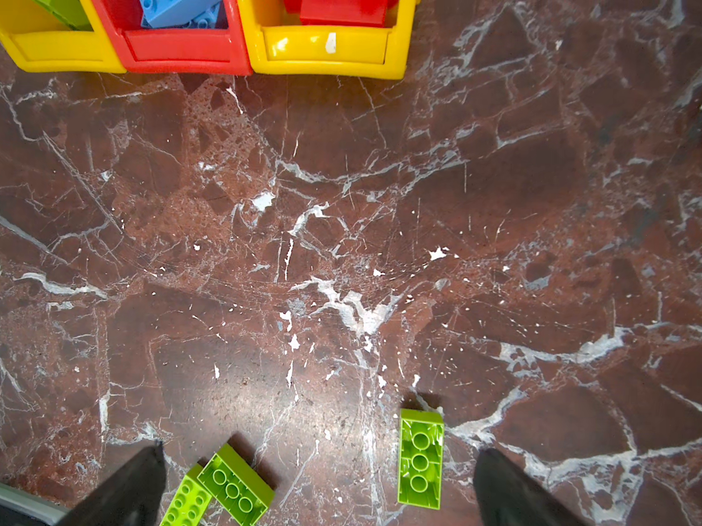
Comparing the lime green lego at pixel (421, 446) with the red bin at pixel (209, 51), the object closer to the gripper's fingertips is the lime green lego.
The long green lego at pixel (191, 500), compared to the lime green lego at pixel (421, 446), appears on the left side in the image.
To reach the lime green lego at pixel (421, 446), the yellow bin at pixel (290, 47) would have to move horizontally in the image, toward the right.
